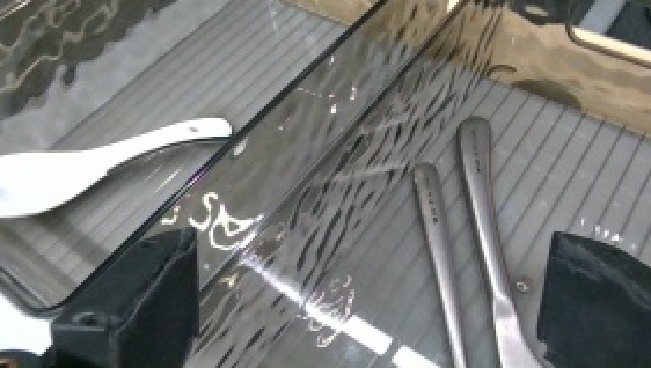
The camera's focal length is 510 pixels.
Which of the spot at (624, 49) and the spot at (112, 318) is the camera farther from? Tell me briefly. Answer: The spot at (624, 49) sits farther back.
Judging from the image, how far is the white spoon at (77, 170) from the spot at (279, 3)? Tell me briefly. Answer: About 7 inches apart.
Work out how far the spot at (112, 318) is from the spot at (624, 49). Tell me briefly. Answer: roughly 11 inches
